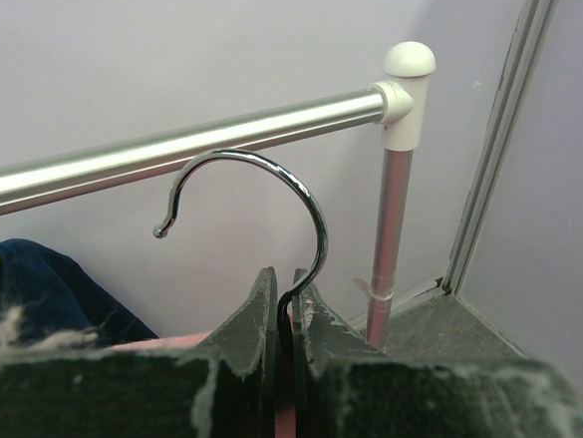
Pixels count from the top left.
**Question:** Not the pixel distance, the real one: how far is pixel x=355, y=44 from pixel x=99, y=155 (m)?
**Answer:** 0.378 m

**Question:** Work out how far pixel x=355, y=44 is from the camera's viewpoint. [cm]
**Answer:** 46.3 cm

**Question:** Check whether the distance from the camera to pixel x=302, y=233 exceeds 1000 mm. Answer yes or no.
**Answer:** no

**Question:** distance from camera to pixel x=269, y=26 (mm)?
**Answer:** 403 mm

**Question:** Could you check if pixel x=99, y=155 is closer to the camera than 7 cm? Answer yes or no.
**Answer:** no

